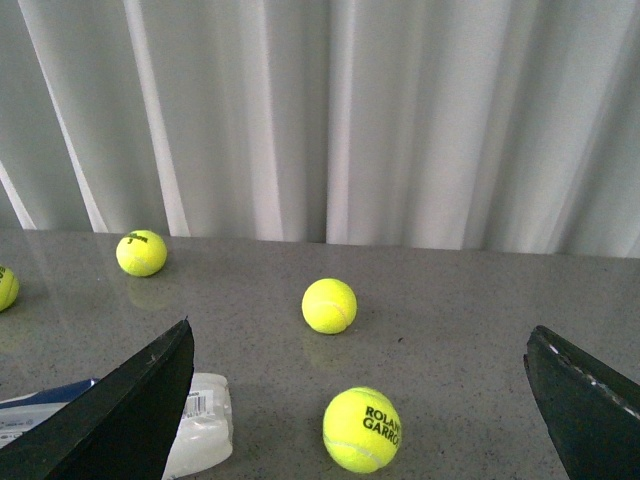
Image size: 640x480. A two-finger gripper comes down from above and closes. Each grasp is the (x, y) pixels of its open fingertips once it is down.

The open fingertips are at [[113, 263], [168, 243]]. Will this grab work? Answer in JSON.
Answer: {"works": true}

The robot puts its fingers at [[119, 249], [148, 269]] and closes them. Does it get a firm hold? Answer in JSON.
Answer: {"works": true}

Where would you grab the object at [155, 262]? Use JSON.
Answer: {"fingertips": [[111, 259], [171, 251]]}

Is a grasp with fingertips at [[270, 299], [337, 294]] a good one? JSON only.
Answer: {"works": false, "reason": "slips"}

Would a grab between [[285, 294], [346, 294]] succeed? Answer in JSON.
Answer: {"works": false, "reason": "slips"}

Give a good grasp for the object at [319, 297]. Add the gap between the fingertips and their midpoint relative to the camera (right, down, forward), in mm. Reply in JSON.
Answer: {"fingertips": [[299, 318], [358, 301]], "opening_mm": 80, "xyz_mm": [12, 80, 493]}

